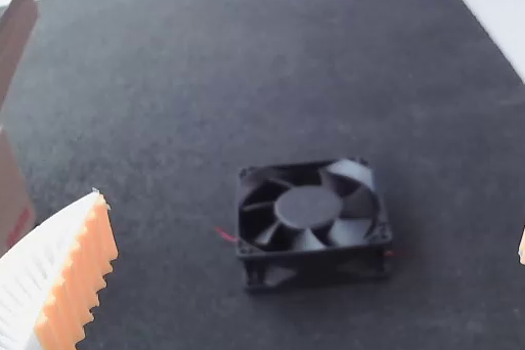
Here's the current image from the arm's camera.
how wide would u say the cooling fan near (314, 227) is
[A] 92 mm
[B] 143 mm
[A]
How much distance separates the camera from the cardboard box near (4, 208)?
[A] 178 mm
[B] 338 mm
[B]
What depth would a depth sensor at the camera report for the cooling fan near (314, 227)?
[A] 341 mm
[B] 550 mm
[A]
